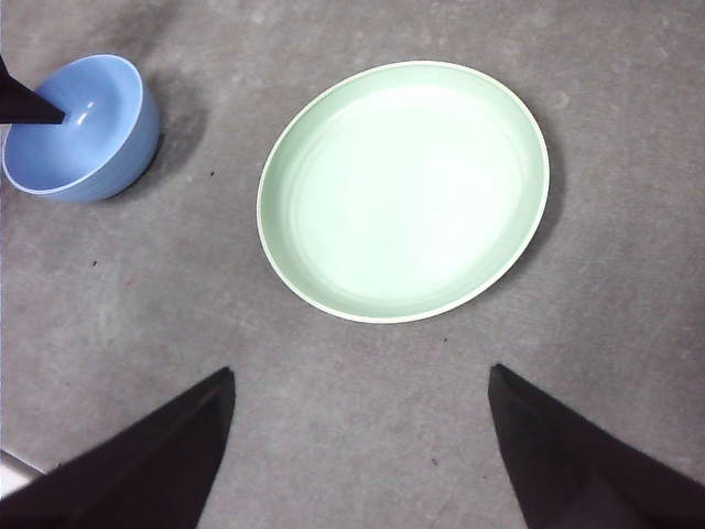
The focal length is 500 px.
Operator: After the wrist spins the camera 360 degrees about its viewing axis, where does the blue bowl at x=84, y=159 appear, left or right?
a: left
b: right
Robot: a: left
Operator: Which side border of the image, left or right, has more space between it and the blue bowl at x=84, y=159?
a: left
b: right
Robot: b: right
